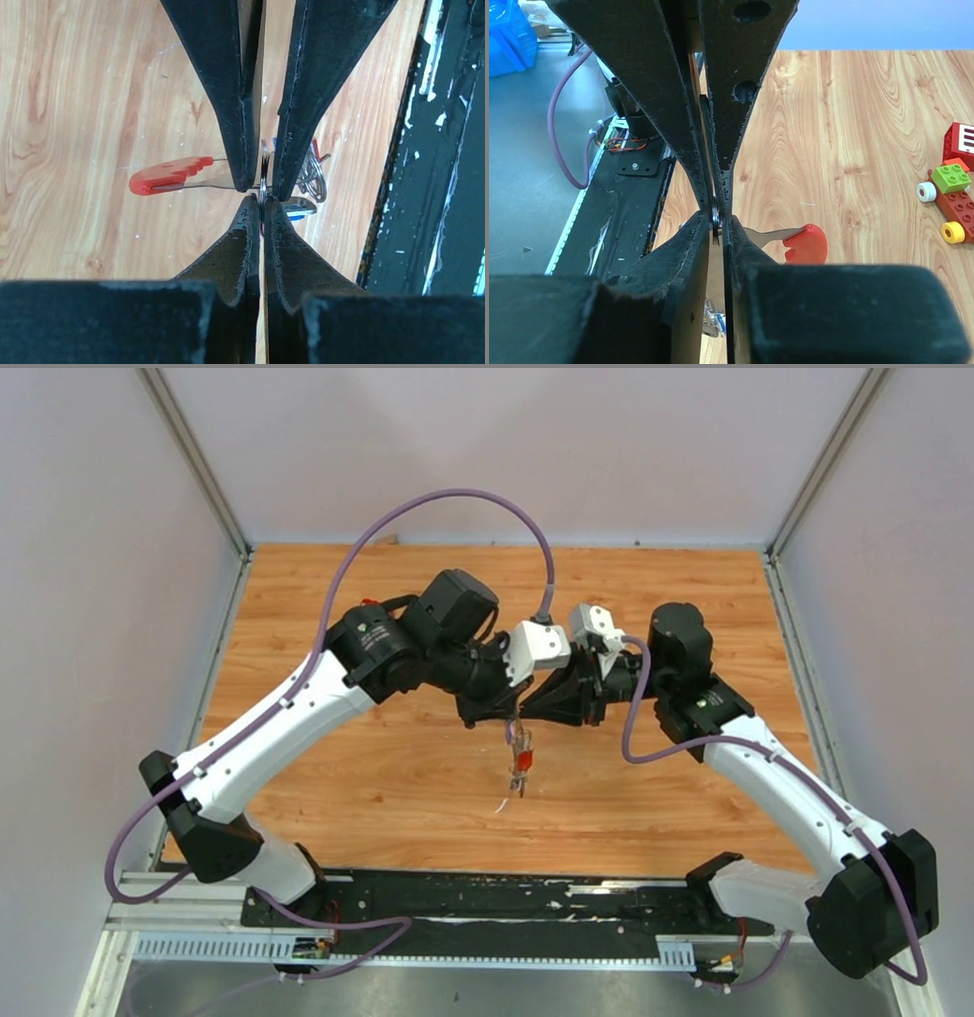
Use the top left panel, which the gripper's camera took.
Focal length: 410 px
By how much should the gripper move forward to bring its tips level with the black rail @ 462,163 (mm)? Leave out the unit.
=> 183
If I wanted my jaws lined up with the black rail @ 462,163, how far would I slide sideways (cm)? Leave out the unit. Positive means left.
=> -20.7
